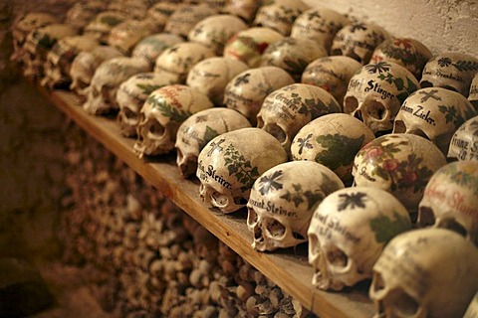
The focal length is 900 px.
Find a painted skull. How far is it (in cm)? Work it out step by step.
Position in the image: (353, 235)
Edge pixels: (313, 284), (387, 193)
Size in the image = √((387 − 313)² + (284 − 193)²) = 117 px
Actual size ≈ 17.0 cm
Depth = focal length × actual size / size in the image = 900 × 17.0 / 117 = 130.8 cm
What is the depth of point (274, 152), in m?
1.558
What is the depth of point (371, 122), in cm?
160.6
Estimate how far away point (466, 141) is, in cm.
138.1
